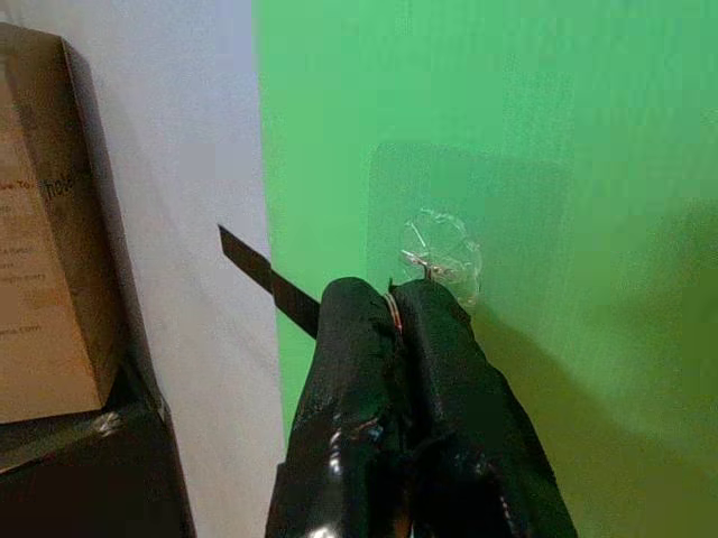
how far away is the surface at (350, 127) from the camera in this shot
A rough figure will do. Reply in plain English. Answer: I'd estimate 136mm.
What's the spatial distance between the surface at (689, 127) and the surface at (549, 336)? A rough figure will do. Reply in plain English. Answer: Approximately 48mm.
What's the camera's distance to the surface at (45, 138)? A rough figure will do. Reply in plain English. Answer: Somewhere near 437mm.
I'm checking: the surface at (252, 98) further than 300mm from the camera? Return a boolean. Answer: false
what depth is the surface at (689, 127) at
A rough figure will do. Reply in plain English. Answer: Approximately 69mm.
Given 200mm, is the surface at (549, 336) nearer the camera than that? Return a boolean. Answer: true
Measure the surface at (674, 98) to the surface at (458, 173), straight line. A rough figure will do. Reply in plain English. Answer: The distance is about 45mm.
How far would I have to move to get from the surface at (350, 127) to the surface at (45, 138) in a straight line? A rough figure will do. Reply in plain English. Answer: About 435mm apart.
